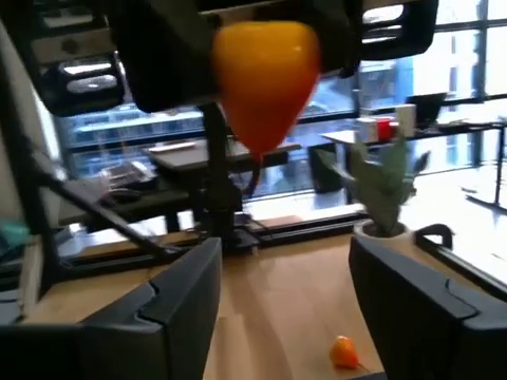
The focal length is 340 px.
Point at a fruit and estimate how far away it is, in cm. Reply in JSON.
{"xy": [263, 63], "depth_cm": 8.0}
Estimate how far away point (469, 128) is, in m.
2.440
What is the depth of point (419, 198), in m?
3.348
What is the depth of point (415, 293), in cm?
7.0
